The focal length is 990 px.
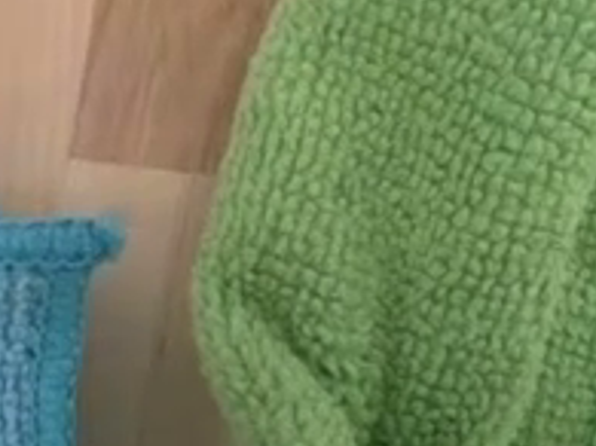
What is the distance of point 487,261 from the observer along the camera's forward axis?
10.3 centimetres

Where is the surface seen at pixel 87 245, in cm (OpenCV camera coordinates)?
(-2.3, 0.3, 10.9)

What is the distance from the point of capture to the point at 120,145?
12.3cm

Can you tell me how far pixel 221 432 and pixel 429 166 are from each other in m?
0.04

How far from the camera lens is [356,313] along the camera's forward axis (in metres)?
0.10

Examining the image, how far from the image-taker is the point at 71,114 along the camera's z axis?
12.4 cm

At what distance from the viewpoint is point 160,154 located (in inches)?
4.85

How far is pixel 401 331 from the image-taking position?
10.4 cm

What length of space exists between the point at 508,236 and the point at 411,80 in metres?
0.02

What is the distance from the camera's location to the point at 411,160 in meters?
0.11

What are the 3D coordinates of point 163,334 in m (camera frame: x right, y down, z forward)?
(-0.016, 0.014, 0.118)

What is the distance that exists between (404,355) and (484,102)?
0.088 ft

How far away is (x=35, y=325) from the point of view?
10.8cm

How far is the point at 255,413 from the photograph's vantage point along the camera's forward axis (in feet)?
0.33

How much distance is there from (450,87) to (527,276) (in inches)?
0.82

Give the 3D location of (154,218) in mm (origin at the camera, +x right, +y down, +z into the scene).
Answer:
(-18, 0, 121)
